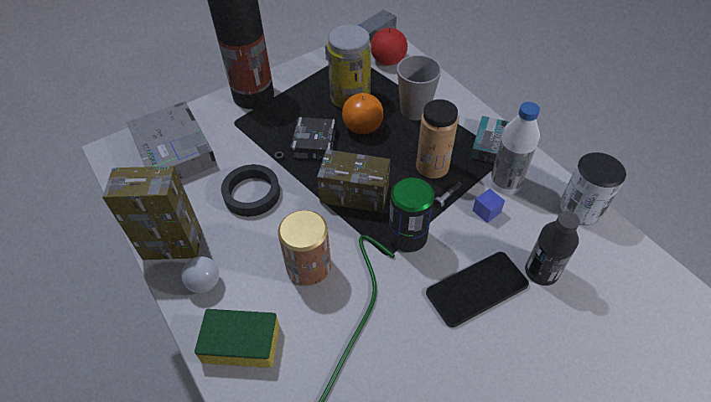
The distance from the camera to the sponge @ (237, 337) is 75 cm.
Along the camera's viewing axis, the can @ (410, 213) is 79 cm out.
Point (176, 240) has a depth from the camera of 84 cm.
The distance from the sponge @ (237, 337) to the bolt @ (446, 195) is 43 cm.
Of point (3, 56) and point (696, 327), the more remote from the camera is point (3, 56).
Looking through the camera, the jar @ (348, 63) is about 99 cm away.
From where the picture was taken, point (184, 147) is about 98 cm away.
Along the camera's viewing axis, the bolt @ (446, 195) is 93 cm out.
